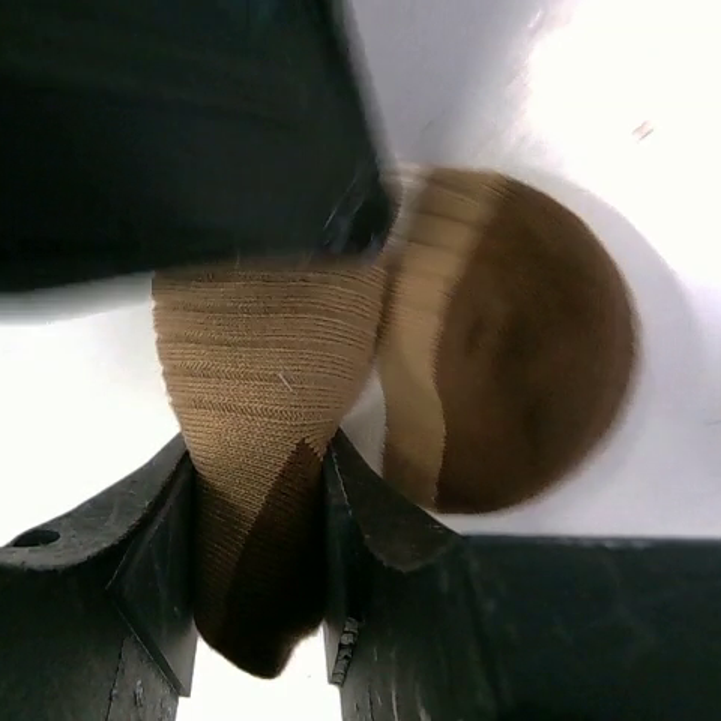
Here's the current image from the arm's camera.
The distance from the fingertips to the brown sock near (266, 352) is 47 mm.
